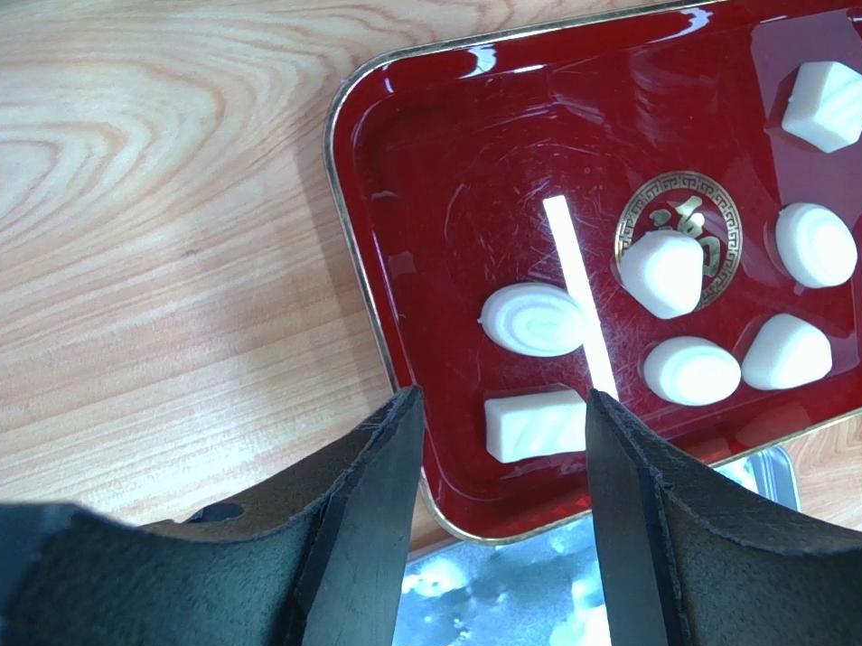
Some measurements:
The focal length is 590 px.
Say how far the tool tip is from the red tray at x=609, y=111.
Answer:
12.2 cm.
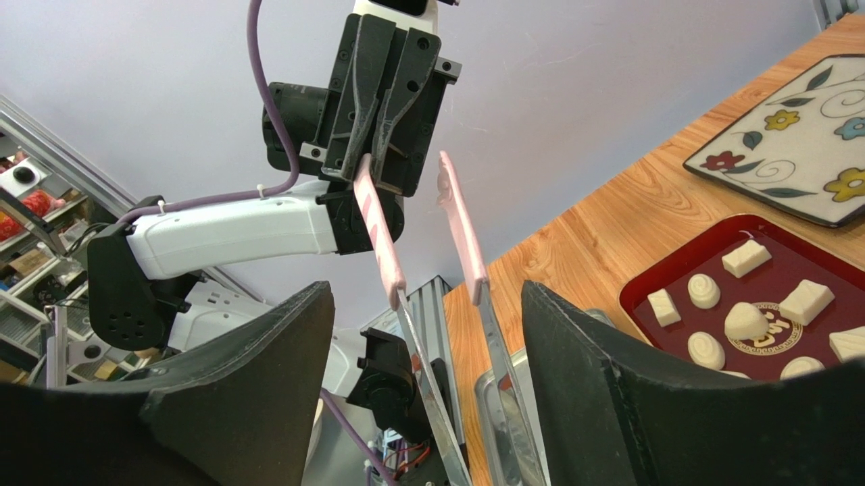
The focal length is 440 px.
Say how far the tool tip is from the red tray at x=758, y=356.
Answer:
36.7 cm.
